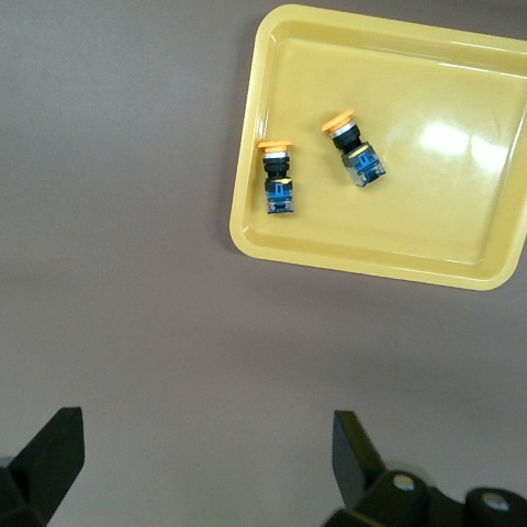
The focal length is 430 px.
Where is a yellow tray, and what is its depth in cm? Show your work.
Position in the image: (458, 109)
Edges: (380, 274), (419, 26)
Apparent size = sqrt((419 - 380)**2 + (274 - 26)**2) = 251 px
True size ~ 26.7 cm
Depth = focal length * true size / apparent size = 430 * 26.7 / 251 = 45.7 cm
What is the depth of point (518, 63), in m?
0.450
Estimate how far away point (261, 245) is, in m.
0.488
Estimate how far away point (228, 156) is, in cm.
48.6
